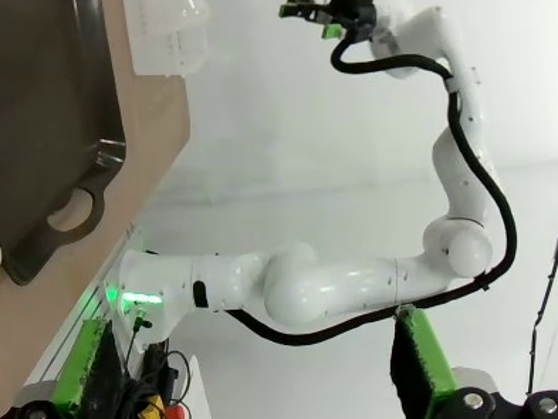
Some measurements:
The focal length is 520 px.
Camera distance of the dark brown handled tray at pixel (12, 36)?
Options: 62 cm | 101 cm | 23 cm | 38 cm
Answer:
38 cm
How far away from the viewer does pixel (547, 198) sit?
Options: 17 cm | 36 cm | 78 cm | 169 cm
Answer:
169 cm
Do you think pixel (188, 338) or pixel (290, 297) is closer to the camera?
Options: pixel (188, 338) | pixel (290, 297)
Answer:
pixel (290, 297)
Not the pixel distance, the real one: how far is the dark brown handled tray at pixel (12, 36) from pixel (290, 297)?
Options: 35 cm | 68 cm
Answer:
68 cm
